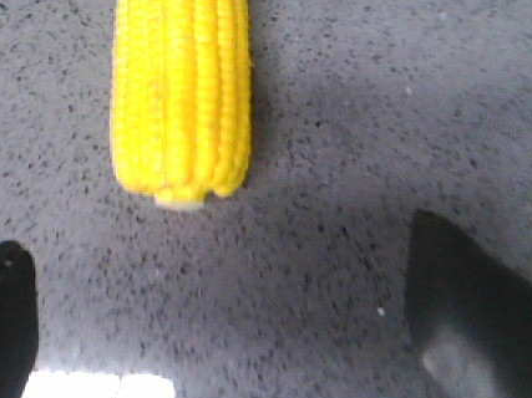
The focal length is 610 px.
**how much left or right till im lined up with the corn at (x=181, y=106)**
0.015 m left

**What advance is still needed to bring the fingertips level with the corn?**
0.095 m

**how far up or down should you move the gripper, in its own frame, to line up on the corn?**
0.001 m up

